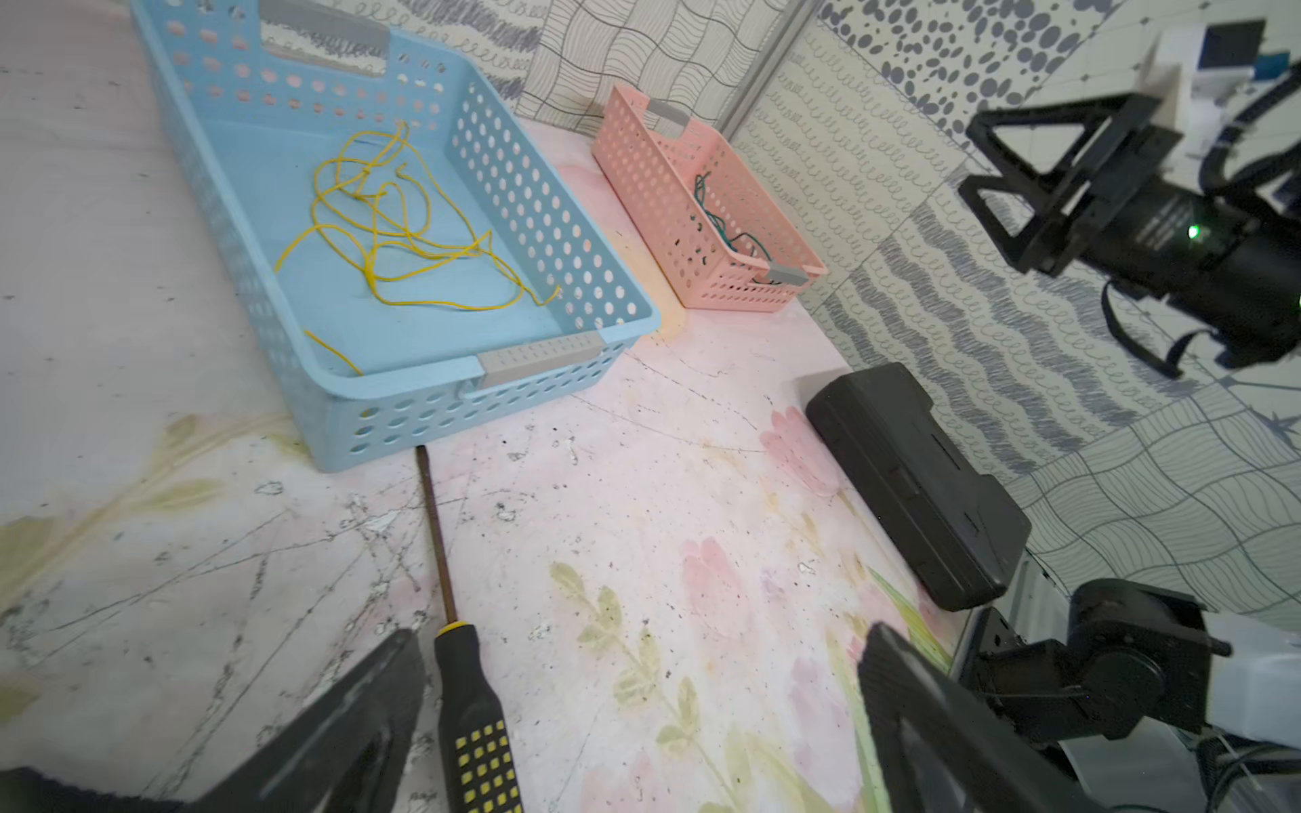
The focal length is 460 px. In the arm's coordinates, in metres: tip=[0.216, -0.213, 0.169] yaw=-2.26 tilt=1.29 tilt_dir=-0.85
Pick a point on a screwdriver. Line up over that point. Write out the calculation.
Screwdriver: pixel (476, 757)
Where the gripper would land: (474, 759)
Gap right in the image ≈ 0.001 m
Gap up in the image ≈ 0.001 m
Image right, in the arm's axes = (cos(yaw), sin(yaw)) = (cos(-2.26), sin(-2.26)) = (-0.636, -0.772)
Image up, in the arm's axes = (-sin(yaw), cos(yaw)) = (0.772, -0.636)
Move = gap right · image right + gap up · image up = 0.001 · (-0.636, -0.772) + 0.001 · (0.772, -0.636) = (0.000, -0.001) m
Goal = tip + move = (0.216, -0.213) + (0.000, -0.001) = (0.216, -0.214) m
Distance to move = √(0.000² + (-0.001)²) = 0.001 m
Lined up before moving (within 0.02 m)? 0.001 < 0.02, so yes
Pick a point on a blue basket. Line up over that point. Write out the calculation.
Blue basket: pixel (264, 114)
Where the gripper would land: (474, 759)
Gap right in the image ≈ -0.235 m
Gap up in the image ≈ 0.330 m
Image right, in the arm's axes = (cos(yaw), sin(yaw)) = (cos(-2.26), sin(-2.26)) = (-0.636, -0.772)
Image up, in the arm's axes = (-sin(yaw), cos(yaw)) = (0.772, -0.636)
Move = gap right · image right + gap up · image up = -0.235 · (-0.636, -0.772) + 0.330 · (0.772, -0.636) = (0.404, -0.028) m
Goal = tip + move = (0.216, -0.213) + (0.404, -0.028) = (0.620, -0.241) m
Distance to move = √(0.404² + (-0.028)²) = 0.405 m
Lined up before moving (within 0.02 m)? 0.405 ≥ 0.02, so no
